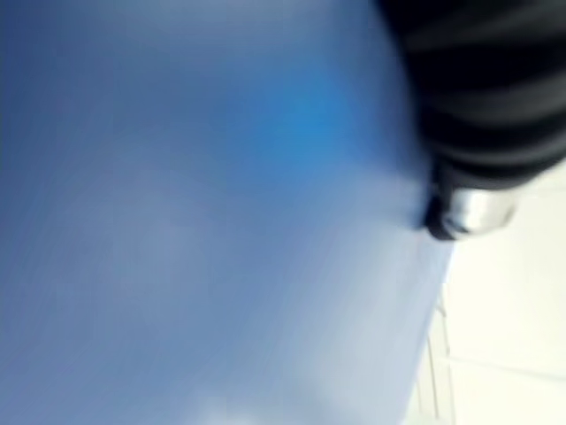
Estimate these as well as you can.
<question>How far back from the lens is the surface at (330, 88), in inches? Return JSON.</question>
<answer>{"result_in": 3.0}</answer>
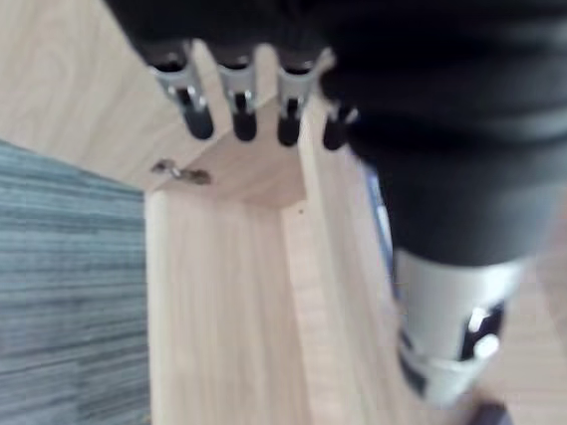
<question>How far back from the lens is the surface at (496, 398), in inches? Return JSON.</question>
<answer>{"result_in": 18.4}</answer>
